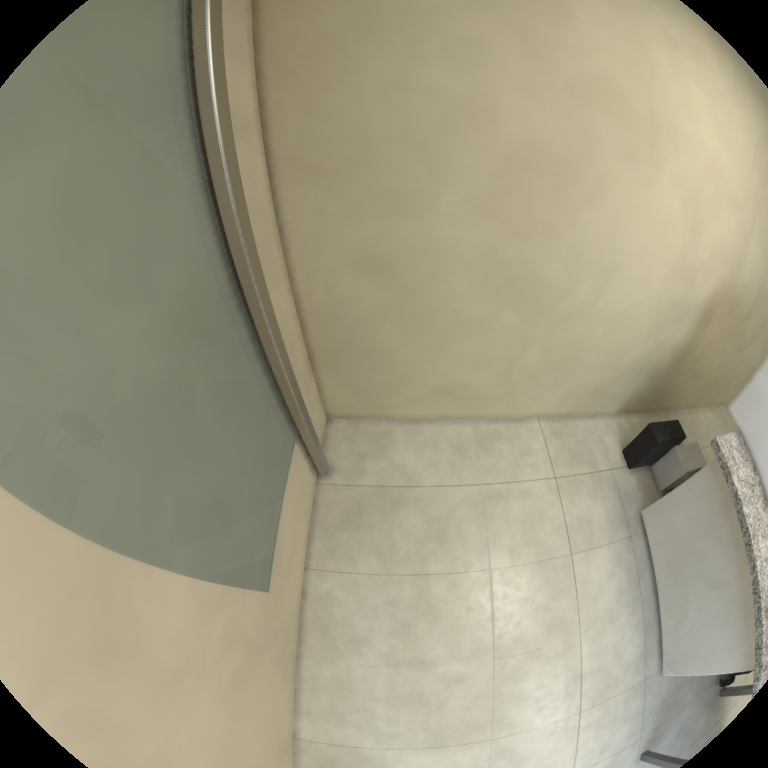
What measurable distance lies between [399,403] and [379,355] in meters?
0.403

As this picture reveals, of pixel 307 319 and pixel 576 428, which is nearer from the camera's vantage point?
pixel 307 319

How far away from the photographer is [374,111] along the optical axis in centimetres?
64.4

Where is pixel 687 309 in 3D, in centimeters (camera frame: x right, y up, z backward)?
(183.1, 45.0, -103.4)

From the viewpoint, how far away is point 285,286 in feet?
3.635

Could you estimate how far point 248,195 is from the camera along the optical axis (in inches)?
27.67

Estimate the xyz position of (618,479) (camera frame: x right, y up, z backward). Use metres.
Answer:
(1.583, -0.645, -1.453)

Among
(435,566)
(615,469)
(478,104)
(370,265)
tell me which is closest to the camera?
(478,104)

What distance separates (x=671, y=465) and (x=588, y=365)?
3.370ft

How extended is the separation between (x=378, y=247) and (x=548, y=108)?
2.796ft

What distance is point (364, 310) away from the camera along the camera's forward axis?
49.51 inches

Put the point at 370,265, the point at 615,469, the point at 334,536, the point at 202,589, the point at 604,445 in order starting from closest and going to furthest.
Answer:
1. the point at 202,589
2. the point at 370,265
3. the point at 334,536
4. the point at 615,469
5. the point at 604,445

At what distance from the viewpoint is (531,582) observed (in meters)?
1.134

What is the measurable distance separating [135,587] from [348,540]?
1.188 metres

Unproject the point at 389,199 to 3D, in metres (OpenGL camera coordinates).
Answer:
(0.019, 0.649, -0.888)

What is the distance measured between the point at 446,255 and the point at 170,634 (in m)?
1.420

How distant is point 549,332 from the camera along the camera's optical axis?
4.236ft

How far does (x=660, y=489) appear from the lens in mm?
1319

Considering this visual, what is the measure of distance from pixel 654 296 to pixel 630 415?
1.192 metres

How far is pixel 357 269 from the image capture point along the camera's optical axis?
3.632ft

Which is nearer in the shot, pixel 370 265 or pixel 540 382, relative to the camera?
pixel 370 265

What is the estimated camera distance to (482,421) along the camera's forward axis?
6.024ft

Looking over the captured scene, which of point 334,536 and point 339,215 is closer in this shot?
point 339,215
